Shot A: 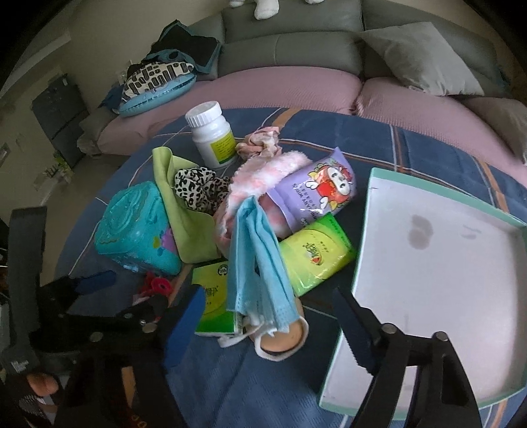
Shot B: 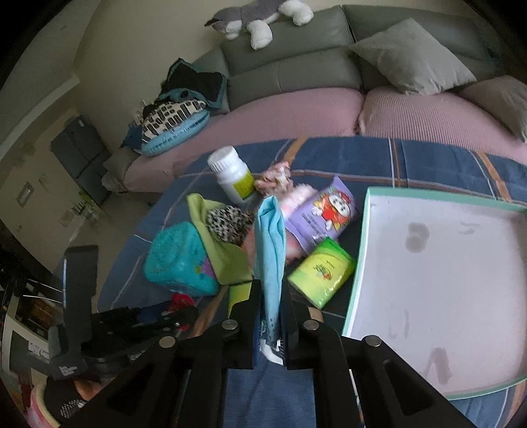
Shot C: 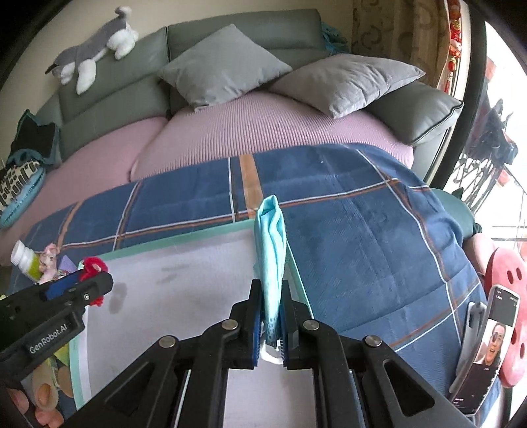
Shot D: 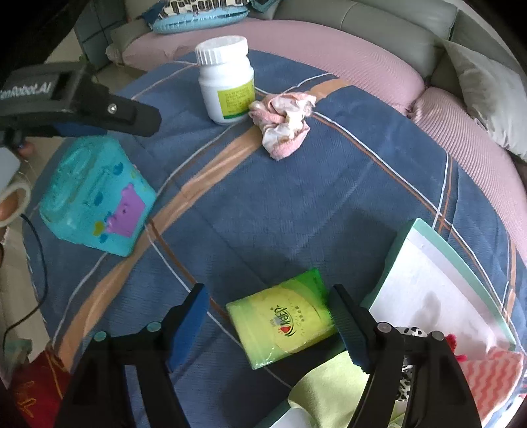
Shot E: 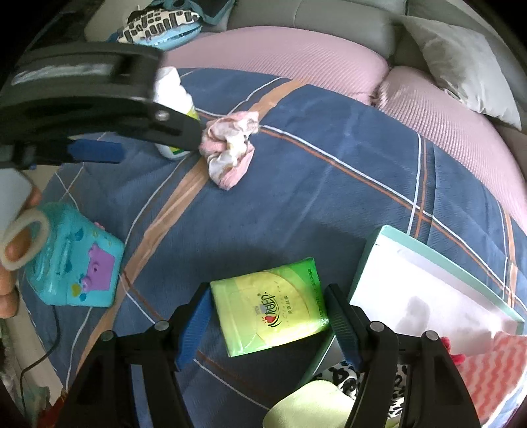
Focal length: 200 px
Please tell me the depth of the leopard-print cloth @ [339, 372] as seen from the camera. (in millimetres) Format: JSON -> {"value_mm": 91}
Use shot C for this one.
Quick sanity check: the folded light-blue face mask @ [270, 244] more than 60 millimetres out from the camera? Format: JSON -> {"value": true}
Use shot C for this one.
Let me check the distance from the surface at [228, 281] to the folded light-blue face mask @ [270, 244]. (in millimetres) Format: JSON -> {"value_mm": 116}
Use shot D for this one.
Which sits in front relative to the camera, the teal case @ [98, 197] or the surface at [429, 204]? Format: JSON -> {"value": "teal case @ [98, 197]"}
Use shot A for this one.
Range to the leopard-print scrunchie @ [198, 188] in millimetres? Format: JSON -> {"value_mm": 192}
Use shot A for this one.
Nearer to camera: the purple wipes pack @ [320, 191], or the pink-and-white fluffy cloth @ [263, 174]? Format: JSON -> {"value": "pink-and-white fluffy cloth"}
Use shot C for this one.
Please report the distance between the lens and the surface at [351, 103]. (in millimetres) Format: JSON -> {"value_mm": 388}
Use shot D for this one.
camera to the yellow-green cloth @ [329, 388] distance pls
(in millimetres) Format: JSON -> {"value_mm": 84}
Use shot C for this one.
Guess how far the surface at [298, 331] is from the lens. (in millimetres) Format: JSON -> {"value_mm": 72}
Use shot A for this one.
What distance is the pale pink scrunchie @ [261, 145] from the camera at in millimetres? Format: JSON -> {"value_mm": 253}
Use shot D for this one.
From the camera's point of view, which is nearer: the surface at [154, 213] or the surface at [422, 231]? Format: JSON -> {"value": "surface at [422, 231]"}
